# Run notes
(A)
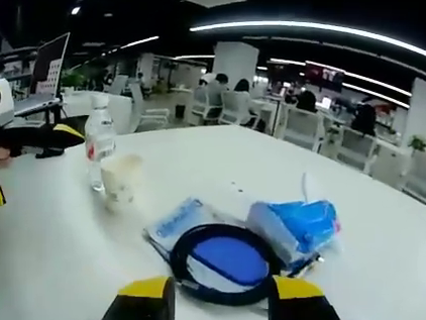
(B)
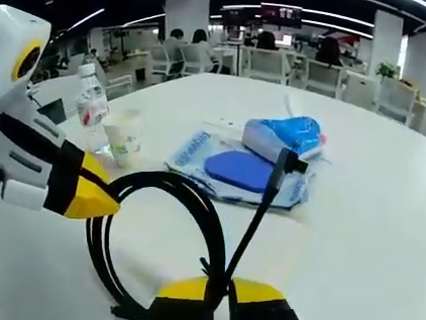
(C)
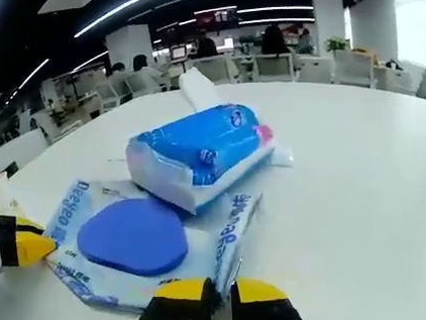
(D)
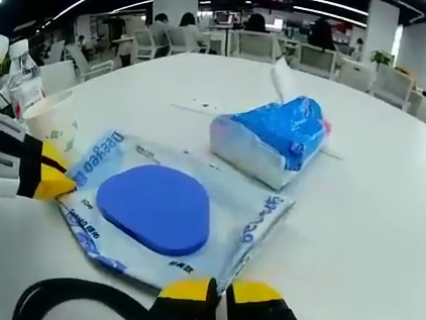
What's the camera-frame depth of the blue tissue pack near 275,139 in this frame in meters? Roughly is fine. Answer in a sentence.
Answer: The estimated depth of the blue tissue pack near 275,139 from the camera is 0.20 m.
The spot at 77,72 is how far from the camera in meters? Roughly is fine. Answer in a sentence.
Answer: The z-distance from the camera to the spot at 77,72 is 1.68 m.
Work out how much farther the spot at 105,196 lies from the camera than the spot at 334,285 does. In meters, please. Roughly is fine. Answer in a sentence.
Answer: Relative to the spot at 334,285, the spot at 105,196 is further back by 0.05 m.
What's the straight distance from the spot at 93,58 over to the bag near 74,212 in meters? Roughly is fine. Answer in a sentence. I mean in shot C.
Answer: The distance from the spot at 93,58 to the bag near 74,212 is 5.74 m.
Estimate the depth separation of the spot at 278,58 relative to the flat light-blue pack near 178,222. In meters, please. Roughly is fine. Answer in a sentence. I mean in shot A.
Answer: The distance from the camera to the spot at 278,58 exceeds that to the flat light-blue pack near 178,222 by 4.83 m.
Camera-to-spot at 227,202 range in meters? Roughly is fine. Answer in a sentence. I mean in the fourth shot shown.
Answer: In camera coordinates, the spot at 227,202 has a depth of 0.18 m.
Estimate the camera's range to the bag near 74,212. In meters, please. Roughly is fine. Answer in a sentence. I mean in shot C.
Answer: The bag near 74,212 is at a depth of 0.20 m.
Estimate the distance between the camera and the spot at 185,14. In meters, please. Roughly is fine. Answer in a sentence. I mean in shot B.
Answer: From the lens, the spot at 185,14 is about 4.38 m away.
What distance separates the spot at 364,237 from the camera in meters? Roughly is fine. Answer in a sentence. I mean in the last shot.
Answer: The distance between the lens and the spot at 364,237 is 0.16 m.
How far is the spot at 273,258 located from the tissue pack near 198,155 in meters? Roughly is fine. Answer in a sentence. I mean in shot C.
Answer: Going straight from the spot at 273,258 to the tissue pack near 198,155 covers 0.10 m.
